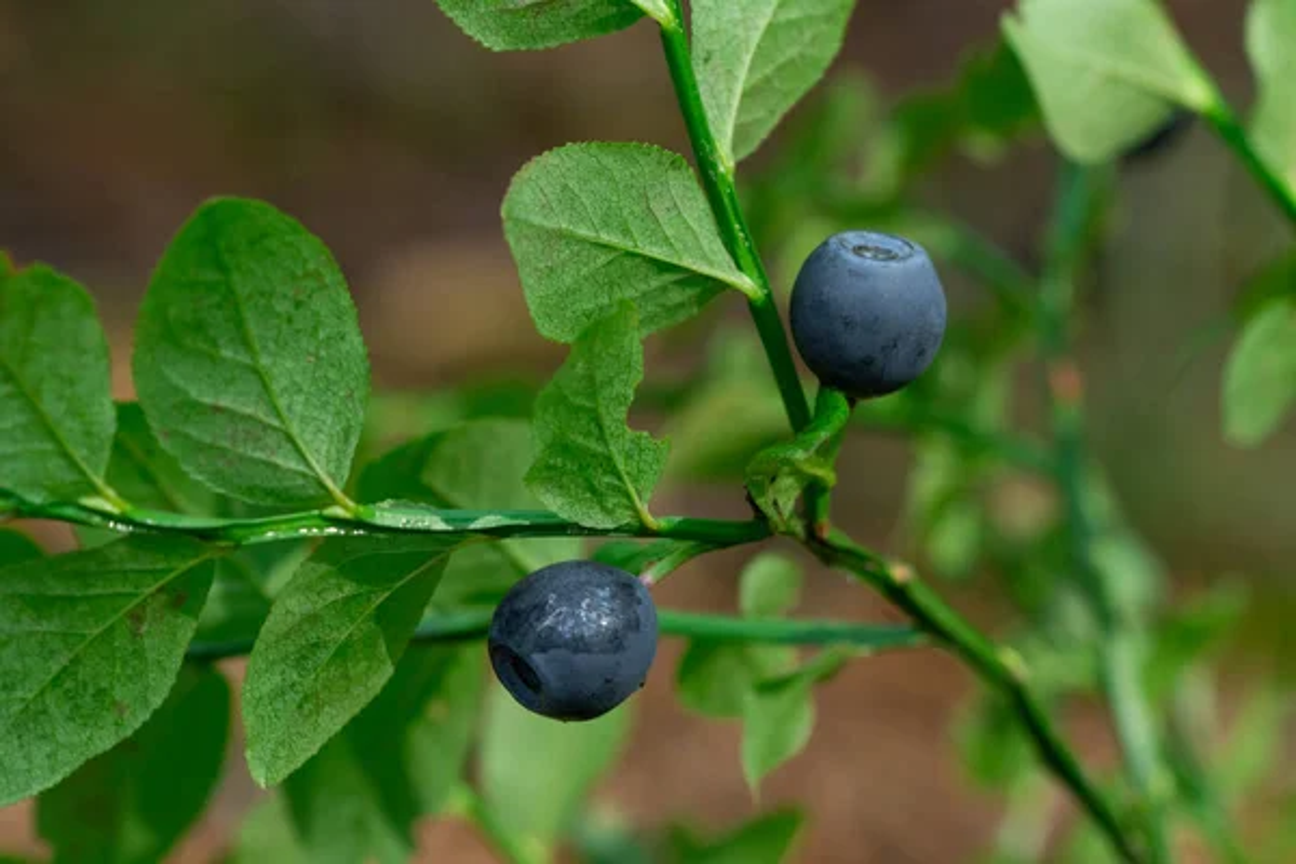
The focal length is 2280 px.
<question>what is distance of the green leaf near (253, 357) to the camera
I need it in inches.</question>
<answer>4.3 in</answer>
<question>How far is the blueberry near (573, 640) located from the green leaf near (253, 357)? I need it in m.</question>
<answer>0.021 m</answer>
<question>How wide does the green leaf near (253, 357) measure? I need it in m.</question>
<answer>0.011 m</answer>
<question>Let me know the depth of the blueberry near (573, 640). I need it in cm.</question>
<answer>10.4 cm</answer>
